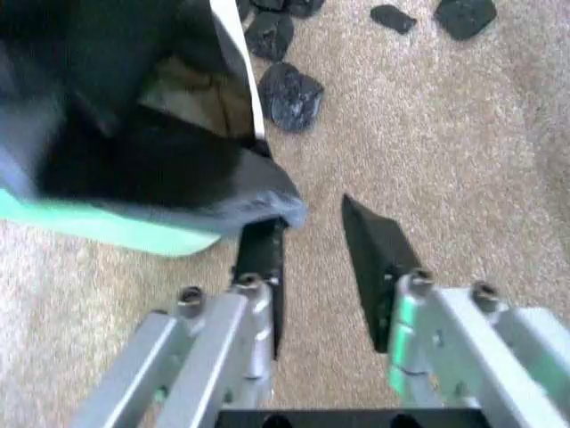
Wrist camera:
> Give me the depth of the spot at 49,300. Use mm. Reply in plain English.
Estimated at 368 millimeters.
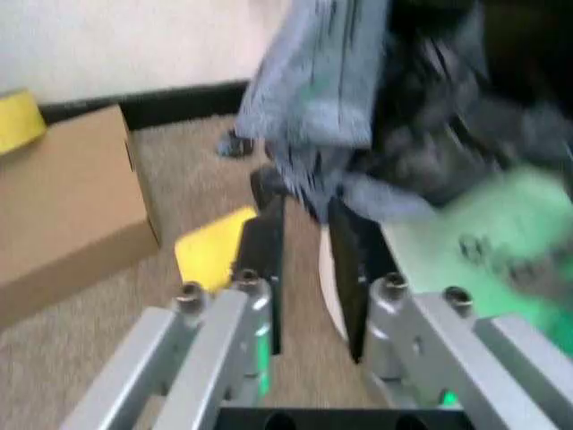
> Give me the depth of the spot at 25,365. Use mm. Reply in plain English.
Estimated at 309 millimeters.
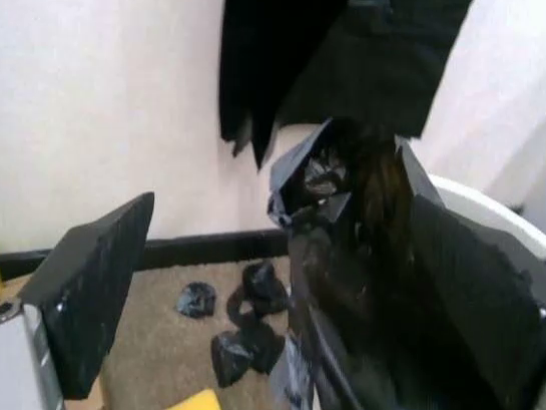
> Give me the depth of the spot at 146,327. Use mm. Reply in plain English.
Estimated at 487 millimeters.
